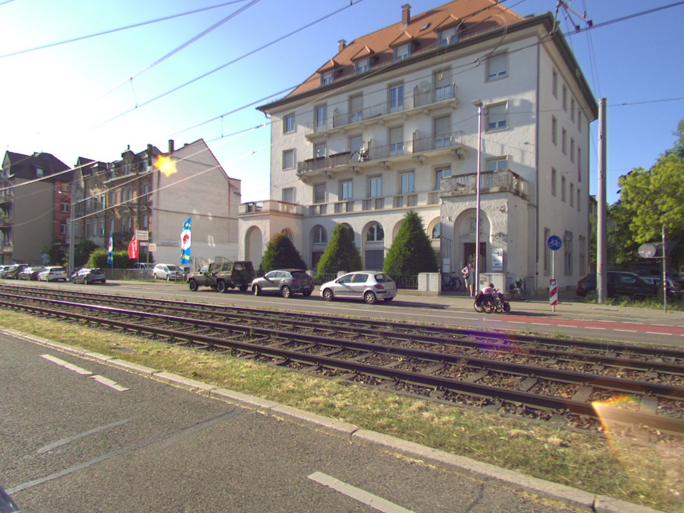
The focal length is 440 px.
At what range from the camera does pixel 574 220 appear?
37073 mm

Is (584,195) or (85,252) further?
(85,252)

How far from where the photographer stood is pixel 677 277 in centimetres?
4634

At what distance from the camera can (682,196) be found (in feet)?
69.7

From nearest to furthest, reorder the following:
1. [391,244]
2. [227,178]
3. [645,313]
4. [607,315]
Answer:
[607,315] < [645,313] < [391,244] < [227,178]

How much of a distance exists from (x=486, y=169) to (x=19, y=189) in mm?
71179

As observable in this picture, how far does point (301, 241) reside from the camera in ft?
125

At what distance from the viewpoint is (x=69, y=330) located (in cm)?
943

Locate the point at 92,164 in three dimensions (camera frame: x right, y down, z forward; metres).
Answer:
(-38.92, -13.91, 67.19)

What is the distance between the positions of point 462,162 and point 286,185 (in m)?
16.4

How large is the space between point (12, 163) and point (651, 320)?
8391 cm

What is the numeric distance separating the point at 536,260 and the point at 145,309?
2222cm

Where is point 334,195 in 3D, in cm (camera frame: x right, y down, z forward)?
(-63, -490, 3621)

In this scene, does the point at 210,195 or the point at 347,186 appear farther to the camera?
the point at 210,195

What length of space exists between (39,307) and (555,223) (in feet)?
100.0

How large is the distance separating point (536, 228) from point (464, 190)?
5476mm

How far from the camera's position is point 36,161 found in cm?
7197

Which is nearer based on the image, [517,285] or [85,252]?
[517,285]

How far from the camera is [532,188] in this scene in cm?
2704

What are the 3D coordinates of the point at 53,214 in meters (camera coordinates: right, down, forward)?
(-47.51, -6.77, 70.62)

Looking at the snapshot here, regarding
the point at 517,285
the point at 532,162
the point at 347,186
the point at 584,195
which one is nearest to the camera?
the point at 517,285

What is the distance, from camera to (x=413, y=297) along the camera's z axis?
24171 mm

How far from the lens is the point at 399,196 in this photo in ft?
107
